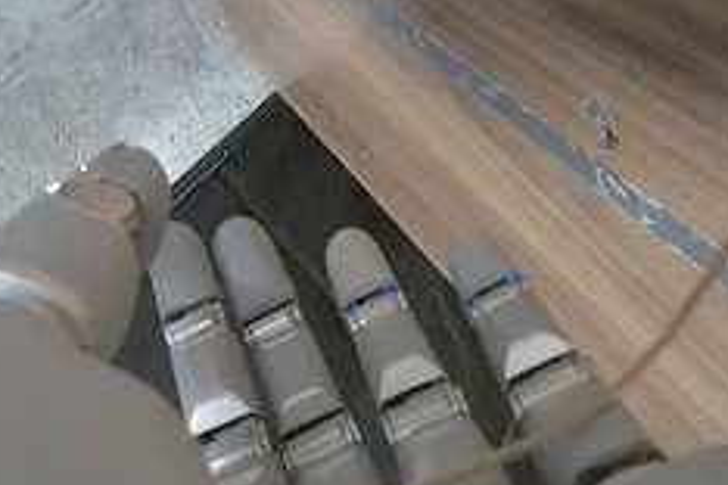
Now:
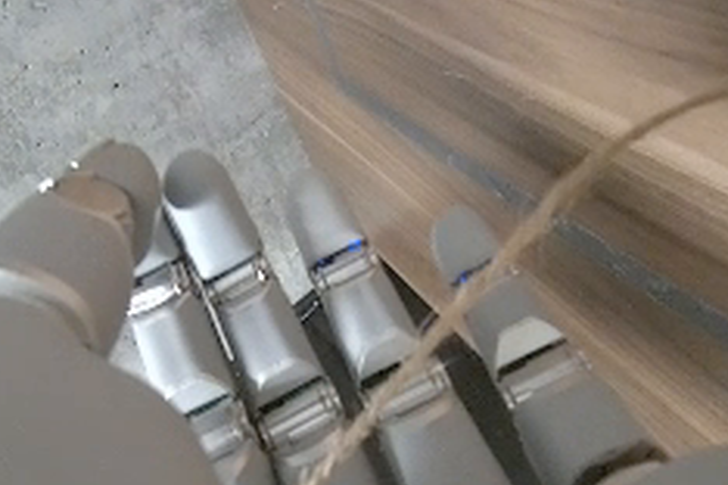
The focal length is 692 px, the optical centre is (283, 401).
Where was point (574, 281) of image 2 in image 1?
[431, 100]
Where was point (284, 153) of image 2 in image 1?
out of view
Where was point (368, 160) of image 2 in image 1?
out of view
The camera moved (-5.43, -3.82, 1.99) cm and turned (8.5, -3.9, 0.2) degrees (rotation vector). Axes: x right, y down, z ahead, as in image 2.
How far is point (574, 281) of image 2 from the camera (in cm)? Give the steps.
In image 1: (431, 100)
Lens distortion: small, but non-square pixels can throw off triangulation
Depth by eye ≈ 40.8 cm
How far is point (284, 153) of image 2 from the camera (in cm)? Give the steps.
In image 1: out of view, so can't triangulate
Depth by eye ≈ 84.0 cm
